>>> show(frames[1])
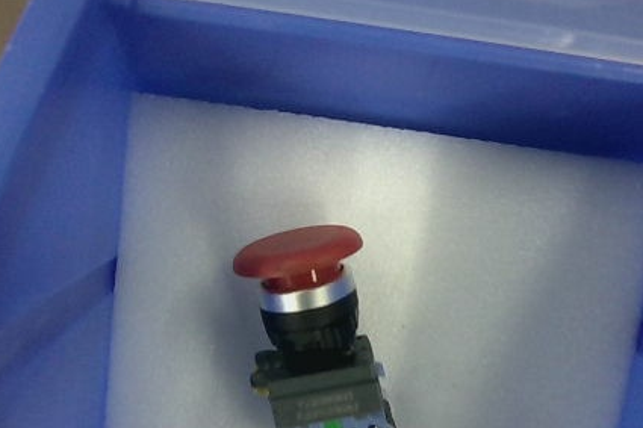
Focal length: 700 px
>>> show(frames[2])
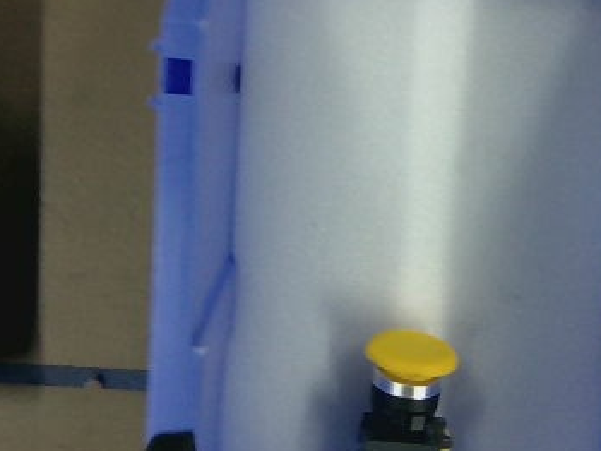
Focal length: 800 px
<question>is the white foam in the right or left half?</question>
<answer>right</answer>
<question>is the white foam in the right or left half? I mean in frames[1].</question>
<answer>right</answer>
